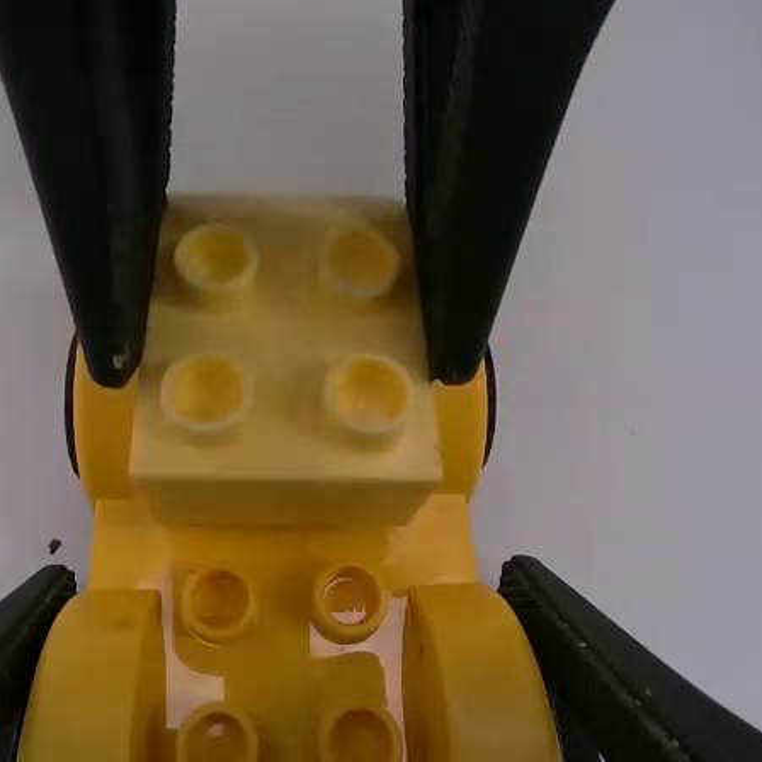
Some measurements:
1. What is the current distance between the fingertips and the chassis at [301, 694], in centimeters? Just the number.
1.7
